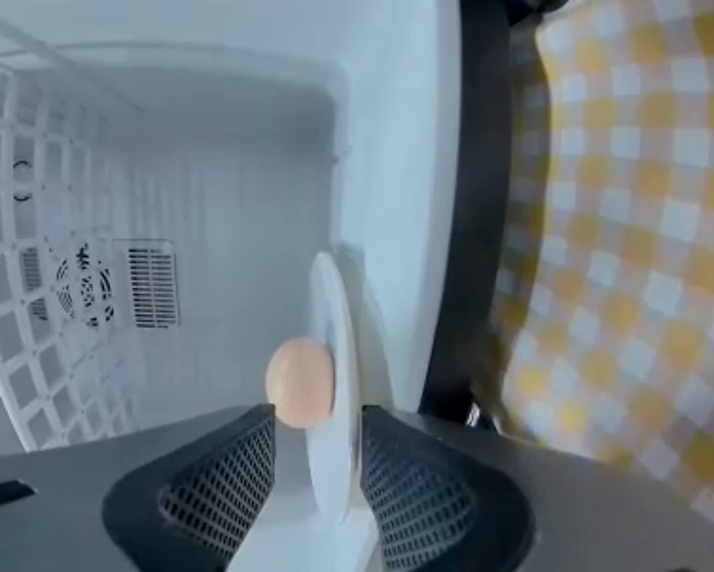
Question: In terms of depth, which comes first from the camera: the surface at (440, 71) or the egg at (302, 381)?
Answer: the surface at (440, 71)

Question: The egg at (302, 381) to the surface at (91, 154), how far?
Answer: approximately 9.6 inches

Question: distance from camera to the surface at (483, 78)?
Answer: approximately 2.9 inches

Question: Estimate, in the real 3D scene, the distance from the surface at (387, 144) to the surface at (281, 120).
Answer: approximately 6.2 inches

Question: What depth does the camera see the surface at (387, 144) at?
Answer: approximately 4.3 inches

